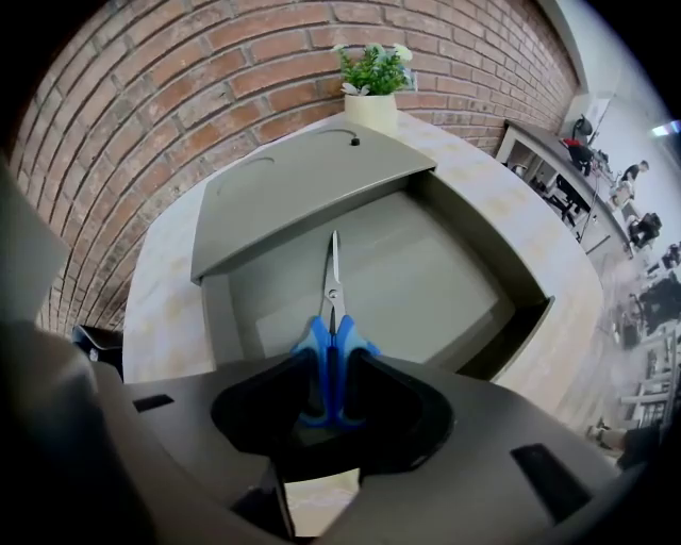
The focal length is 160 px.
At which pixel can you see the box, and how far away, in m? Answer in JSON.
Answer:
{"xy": [308, 193], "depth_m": 0.121}

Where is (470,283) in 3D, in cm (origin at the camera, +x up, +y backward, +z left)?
(-0.8, -11.3, -11.1)

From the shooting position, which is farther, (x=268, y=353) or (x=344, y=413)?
(x=268, y=353)

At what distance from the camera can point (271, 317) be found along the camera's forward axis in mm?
126

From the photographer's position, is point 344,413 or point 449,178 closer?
point 344,413

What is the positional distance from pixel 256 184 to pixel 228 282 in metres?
0.10

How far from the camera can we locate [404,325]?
0.361 feet

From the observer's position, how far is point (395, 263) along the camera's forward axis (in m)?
0.13

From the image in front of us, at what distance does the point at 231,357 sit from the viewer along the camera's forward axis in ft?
0.33

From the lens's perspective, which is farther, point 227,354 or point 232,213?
point 232,213

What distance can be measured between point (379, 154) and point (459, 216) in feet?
0.31

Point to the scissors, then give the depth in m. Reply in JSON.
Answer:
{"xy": [333, 303], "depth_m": 0.125}

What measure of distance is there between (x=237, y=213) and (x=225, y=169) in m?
0.30

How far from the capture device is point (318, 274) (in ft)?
0.45

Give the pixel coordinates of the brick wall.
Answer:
[190, 73]

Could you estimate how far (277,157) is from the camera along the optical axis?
16.7 cm

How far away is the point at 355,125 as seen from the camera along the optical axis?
0.18 m

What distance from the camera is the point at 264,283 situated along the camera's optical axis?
139 millimetres

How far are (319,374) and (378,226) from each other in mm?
133

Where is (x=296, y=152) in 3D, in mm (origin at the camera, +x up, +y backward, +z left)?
(145, -162, 50)
